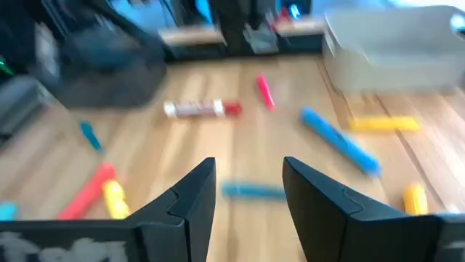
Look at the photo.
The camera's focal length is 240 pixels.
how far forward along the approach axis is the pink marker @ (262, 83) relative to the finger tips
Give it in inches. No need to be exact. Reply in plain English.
That'd be 12 inches.
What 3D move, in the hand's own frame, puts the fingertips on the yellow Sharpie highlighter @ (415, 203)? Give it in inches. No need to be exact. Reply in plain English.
Approximately 7 inches right, 4 inches down and 4 inches forward.
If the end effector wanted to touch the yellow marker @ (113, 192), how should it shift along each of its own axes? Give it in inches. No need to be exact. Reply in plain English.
The TCP reaches the yellow marker @ (113, 192) after a tool-frame translation of 6 inches left, 5 inches down and 6 inches forward.
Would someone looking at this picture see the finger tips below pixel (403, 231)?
Nope.
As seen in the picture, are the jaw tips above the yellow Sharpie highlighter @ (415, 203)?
Yep.
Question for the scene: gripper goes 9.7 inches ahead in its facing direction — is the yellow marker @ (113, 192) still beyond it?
Nope
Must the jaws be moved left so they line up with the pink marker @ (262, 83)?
Nope
